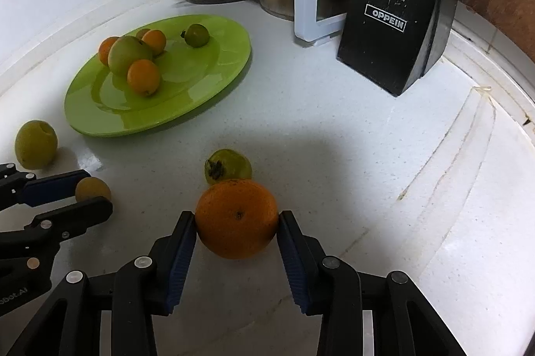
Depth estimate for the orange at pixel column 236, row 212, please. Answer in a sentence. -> Along the camera's viewing axis, the orange at pixel column 236, row 212 is 4.2 inches out.
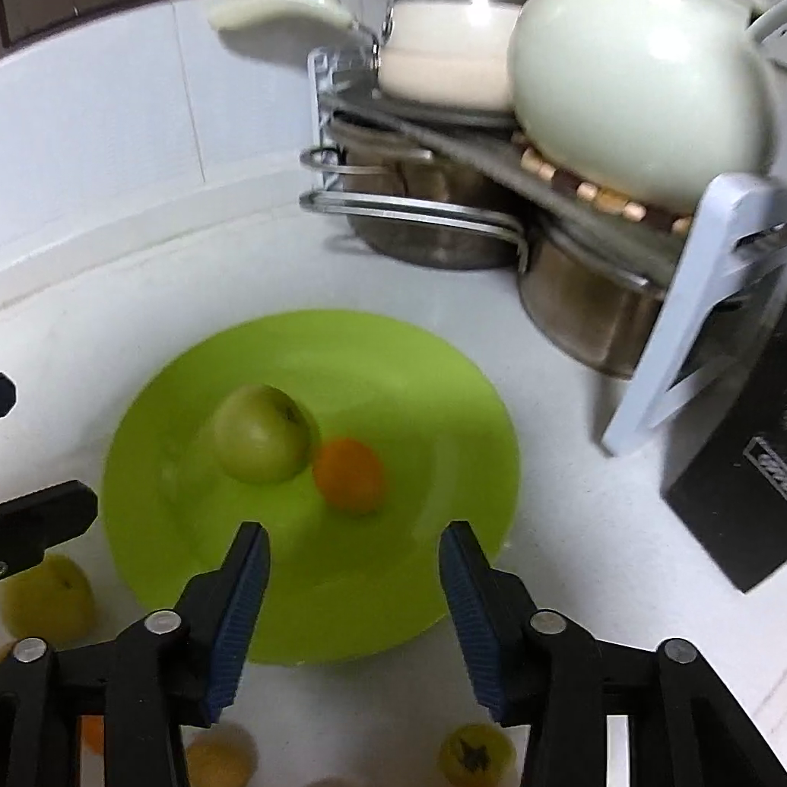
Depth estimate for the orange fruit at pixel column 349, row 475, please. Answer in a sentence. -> Along the camera's viewing axis, the orange fruit at pixel column 349, row 475 is 8.5 inches out.
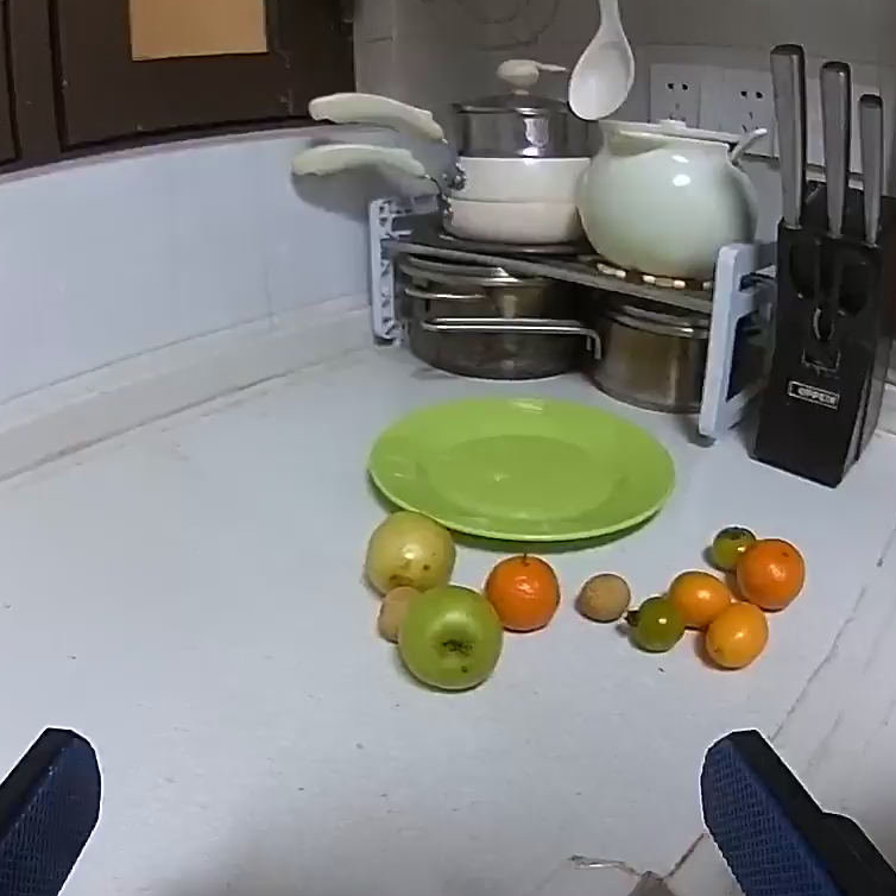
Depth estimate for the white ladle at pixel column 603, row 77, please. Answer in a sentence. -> Along the camera's viewing axis, the white ladle at pixel column 603, row 77 is 22.9 inches out.
